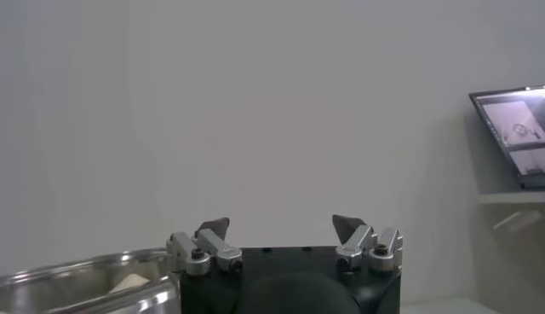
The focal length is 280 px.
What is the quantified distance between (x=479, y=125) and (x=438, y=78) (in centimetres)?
15.1

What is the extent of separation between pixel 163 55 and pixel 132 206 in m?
0.372

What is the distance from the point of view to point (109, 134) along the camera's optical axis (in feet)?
2.173

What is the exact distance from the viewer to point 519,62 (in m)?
0.699

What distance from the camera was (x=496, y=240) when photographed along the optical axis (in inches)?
25.30

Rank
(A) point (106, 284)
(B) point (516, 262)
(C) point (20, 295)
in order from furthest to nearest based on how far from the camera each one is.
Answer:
(B) point (516, 262), (A) point (106, 284), (C) point (20, 295)

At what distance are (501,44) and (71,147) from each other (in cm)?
108.9

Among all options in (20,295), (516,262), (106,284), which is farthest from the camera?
(516,262)

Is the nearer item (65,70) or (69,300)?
(69,300)

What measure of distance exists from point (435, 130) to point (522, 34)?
1.125 ft

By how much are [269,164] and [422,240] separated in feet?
1.308

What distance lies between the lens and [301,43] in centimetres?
70.1

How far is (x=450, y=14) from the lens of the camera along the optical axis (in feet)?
2.347

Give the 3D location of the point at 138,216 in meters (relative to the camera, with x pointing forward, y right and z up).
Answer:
(0.643, -0.313, -0.125)

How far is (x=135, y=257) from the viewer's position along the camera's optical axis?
1.391 ft

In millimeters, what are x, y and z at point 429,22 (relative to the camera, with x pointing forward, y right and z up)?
(713, 399, 357)

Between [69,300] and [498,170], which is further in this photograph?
[498,170]

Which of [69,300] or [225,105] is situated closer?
[69,300]

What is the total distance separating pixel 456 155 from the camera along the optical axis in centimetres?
67.2

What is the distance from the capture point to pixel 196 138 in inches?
26.40

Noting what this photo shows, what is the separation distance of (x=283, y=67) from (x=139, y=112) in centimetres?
36.8

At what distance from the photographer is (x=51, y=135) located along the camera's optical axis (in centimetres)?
65.4

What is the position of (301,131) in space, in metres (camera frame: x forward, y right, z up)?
(0.677, 0.064, 0.072)
